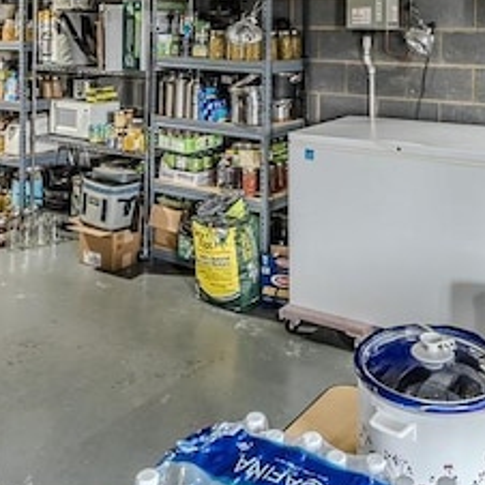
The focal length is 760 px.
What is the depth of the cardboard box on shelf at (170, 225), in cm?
500.8
